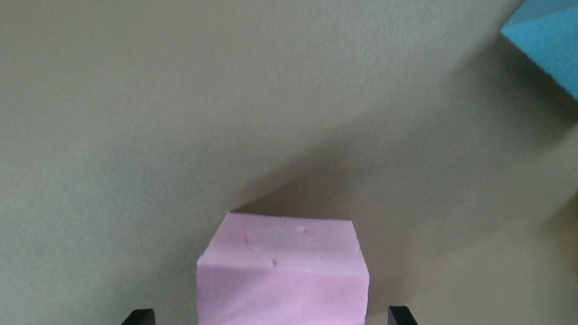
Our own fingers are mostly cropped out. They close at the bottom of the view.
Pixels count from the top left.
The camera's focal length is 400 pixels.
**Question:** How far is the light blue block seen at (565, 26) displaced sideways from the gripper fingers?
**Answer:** 4.2 inches to the right.

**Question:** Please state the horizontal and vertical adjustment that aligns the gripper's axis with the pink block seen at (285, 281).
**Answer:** 0.2 inches to the right / 1.0 inches up.

